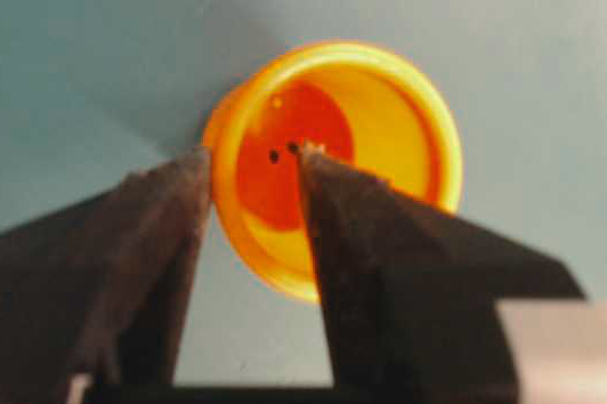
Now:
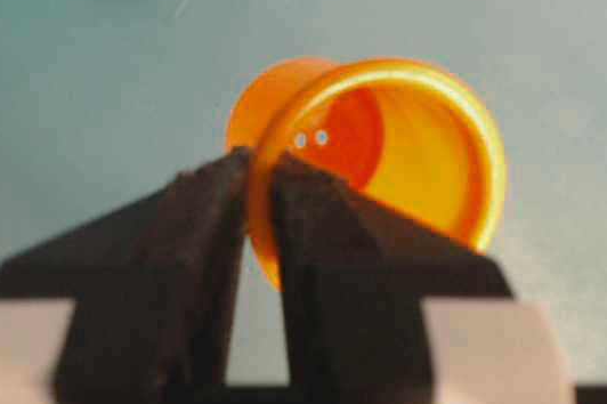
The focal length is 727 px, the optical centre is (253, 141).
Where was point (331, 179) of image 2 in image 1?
on the gripper
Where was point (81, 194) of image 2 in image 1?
hidden
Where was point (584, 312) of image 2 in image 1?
out of view
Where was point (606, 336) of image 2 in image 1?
out of view
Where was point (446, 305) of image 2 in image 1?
on the gripper
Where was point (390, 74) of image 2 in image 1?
moved
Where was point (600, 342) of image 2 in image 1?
out of view
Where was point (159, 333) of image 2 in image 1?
on the gripper
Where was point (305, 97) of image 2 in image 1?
moved
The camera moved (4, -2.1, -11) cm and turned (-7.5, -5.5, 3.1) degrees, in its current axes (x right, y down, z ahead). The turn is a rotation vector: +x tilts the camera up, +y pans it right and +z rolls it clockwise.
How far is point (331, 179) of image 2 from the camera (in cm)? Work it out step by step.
Same point in image 1: it moves with the camera, so can't triangulate
Estimated depth ≈ 13.5 cm
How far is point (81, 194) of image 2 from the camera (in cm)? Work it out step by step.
Same point in image 1: hidden, so can't triangulate
Estimated depth ≈ 33.3 cm
